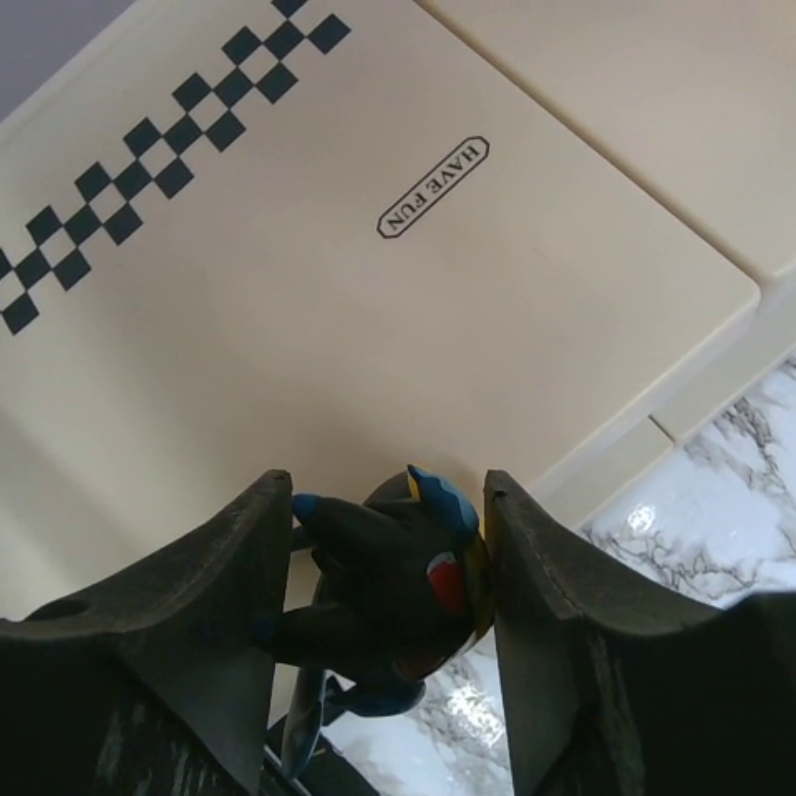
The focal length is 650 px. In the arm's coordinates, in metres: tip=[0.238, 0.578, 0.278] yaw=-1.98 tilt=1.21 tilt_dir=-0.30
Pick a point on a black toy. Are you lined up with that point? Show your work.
Black toy: pixel (377, 589)
Going straight down, the gripper lands at: (400, 495)
Error right in the picture ≈ 0.005 m, after correcting for the viewing angle (in raw pixels, the point is left of the landing spot)
Error up in the picture ≈ -0.024 m
Picture right, in the arm's axes = (cos(yaw), sin(yaw)) = (cos(-1.98), sin(-1.98)) = (-0.398, -0.917)
Picture up, in the arm's axes = (-sin(yaw), cos(yaw)) = (0.917, -0.398)
Move = error right × picture right + error up × picture up = 0.005 × (-0.398, -0.917) + (-0.024) × (0.917, -0.398) = (-0.024, 0.005) m
Target = tip + move = (0.238, 0.578) + (-0.024, 0.005) = (0.214, 0.583) m
Distance to move = √((-0.024)² + 0.005²) = 0.025 m
Lined up (within 0.02 m)? 0.025 ≥ 0.02, so no
